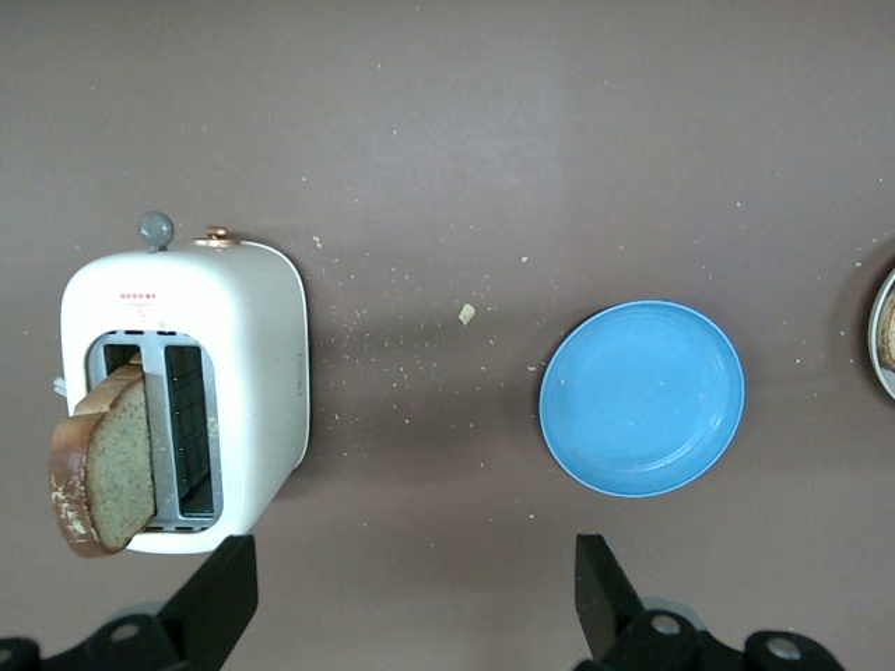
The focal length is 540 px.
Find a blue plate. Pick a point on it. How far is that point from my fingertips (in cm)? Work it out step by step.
Where the fingertips would meet: at (418, 546), depth ≈ 16.4 cm
Blue plate: at (645, 399), depth ≈ 53.8 cm
Ahead = object depth - fingertip depth = 53.8 - 16.4 = 37.4 cm
Right of the fingertips ≈ 20.3 cm
Down from the fingertips ≈ -0.5 cm
Straight-line distance = sqrt(ahead^2 + right^2 + down^2) = sqrt(37.4^2 + 20.3^2 + (-0.5)^2) = 42.6 cm
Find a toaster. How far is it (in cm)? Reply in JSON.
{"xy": [210, 365], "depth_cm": 36.7}
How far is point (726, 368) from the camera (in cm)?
52.2
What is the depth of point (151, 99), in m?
0.481
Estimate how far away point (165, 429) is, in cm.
38.1
